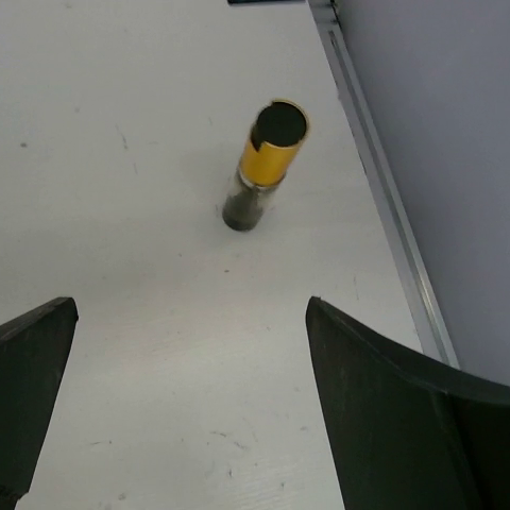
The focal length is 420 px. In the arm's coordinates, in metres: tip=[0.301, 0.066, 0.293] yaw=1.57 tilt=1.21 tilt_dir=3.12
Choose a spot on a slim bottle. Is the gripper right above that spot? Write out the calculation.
Slim bottle: pixel (264, 168)
Spot straight below the gripper: (181, 367)
Offset right in the picture ≈ 0.059 m
Offset up in the picture ≈ 0.143 m
Picture right, in the arm's axes = (cos(yaw), sin(yaw)) = (cos(1.57), sin(1.57)) = (0.001, 1.000)
Picture up, in the arm's axes = (-sin(yaw), cos(yaw)) = (-1.000, 0.001)
Move = offset right × picture right + offset up × picture up = 0.059 × (0.001, 1.000) + 0.143 × (-1.000, 0.001) = (-0.143, 0.059) m
Target = tip + move = (0.301, 0.066) + (-0.143, 0.059) = (0.158, 0.125) m
Distance to move = √((-0.143)² + 0.059²) = 0.155 m
Lined up (within 0.02 m)? 0.155 ≥ 0.02, so no
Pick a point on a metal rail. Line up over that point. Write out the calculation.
Metal rail: pixel (388, 192)
Spot straight below the gripper: (181, 367)
Offset right in the picture ≈ 0.248 m
Offset up in the picture ≈ 0.213 m
Picture right, in the arm's axes = (cos(yaw), sin(yaw)) = (cos(1.57), sin(1.57)) = (0.001, 1.000)
Picture up, in the arm's axes = (-sin(yaw), cos(yaw)) = (-1.000, 0.001)
Move = offset right × picture right + offset up × picture up = 0.248 × (0.001, 1.000) + 0.213 × (-1.000, 0.001) = (-0.213, 0.248) m
Target = tip + move = (0.301, 0.066) + (-0.213, 0.248) = (0.088, 0.314) m
Distance to move = √((-0.213)² + 0.248²) = 0.327 m
Lined up to begin with (within 0.02 m)? 0.327 ≥ 0.02, so no
